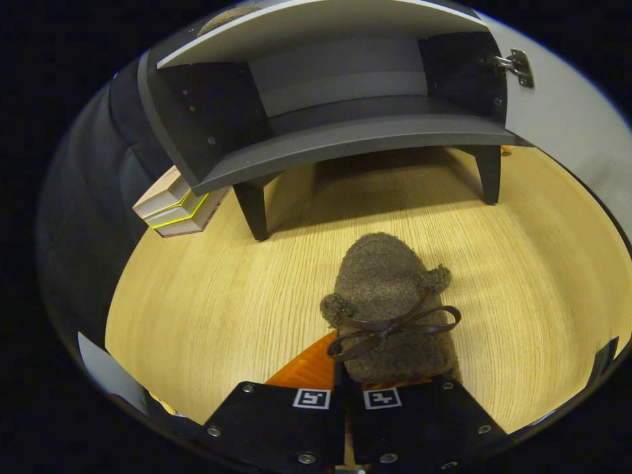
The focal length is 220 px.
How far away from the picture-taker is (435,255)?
6.59 inches

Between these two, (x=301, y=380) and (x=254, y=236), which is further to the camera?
(x=254, y=236)

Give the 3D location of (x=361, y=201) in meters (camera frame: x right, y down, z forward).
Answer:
(0.054, -0.049, 0.253)

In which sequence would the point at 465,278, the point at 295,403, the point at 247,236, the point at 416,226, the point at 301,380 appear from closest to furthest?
1. the point at 295,403
2. the point at 301,380
3. the point at 465,278
4. the point at 416,226
5. the point at 247,236

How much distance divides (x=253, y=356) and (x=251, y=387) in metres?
0.097

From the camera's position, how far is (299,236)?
0.241 metres

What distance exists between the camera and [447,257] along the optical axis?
16.1 cm

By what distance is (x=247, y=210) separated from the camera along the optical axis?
226mm

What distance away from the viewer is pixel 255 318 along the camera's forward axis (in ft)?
0.578

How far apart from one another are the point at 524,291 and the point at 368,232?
0.540 ft

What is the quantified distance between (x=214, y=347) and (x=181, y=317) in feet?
0.255

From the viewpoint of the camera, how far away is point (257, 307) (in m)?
0.185

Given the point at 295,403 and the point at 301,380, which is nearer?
the point at 295,403

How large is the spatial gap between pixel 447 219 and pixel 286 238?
0.177m

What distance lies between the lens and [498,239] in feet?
0.502

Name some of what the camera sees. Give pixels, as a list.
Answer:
- dark grey shoe cabinet [353, 141]
- dark wall [83, 217]
- brown fuzzy shoe [387, 309]
- wooden floor [544, 283]

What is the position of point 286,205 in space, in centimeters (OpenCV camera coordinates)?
(-4.1, -5.0, 29.7)

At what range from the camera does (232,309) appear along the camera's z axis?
0.630 feet
